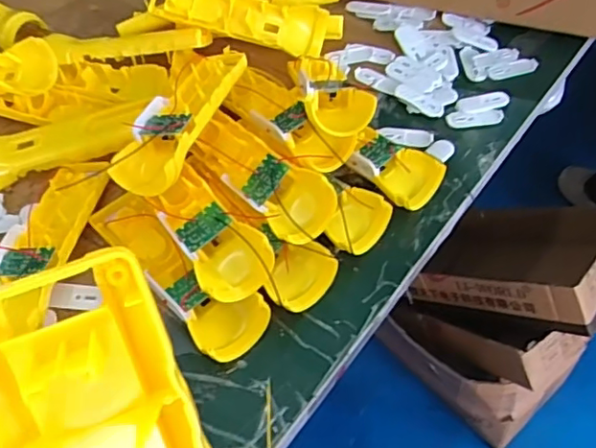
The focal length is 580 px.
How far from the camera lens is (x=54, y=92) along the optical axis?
1.793 feet

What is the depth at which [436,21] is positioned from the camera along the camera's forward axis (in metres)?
0.595

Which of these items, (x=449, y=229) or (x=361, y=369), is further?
(x=361, y=369)

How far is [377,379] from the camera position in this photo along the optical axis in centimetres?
111.2

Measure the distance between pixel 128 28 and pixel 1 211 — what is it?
219 millimetres

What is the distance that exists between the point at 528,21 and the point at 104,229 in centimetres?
44.4

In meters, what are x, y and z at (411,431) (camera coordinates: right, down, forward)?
(0.212, 0.387, 1.079)

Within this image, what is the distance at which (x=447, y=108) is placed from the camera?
0.528 m

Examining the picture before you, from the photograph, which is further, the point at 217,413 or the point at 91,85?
the point at 91,85

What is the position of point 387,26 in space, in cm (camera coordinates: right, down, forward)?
(9.2, -20.1, 59.2)

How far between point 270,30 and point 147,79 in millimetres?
125

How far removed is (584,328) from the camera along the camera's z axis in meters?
0.782

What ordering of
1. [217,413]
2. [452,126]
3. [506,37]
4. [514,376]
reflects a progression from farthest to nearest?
[514,376]
[506,37]
[452,126]
[217,413]

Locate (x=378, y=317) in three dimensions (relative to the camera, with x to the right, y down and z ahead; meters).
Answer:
(0.057, 0.066, 0.412)

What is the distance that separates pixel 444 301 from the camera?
3.115 feet

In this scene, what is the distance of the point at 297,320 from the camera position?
1.357 ft

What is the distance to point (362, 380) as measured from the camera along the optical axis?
3.683 feet

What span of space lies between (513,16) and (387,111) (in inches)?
6.67

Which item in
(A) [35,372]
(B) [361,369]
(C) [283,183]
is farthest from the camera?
(B) [361,369]

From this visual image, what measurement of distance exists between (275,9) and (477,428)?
0.859m

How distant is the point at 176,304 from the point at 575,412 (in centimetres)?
102.9

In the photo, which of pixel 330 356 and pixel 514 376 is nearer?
pixel 330 356

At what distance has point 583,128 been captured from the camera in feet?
4.479
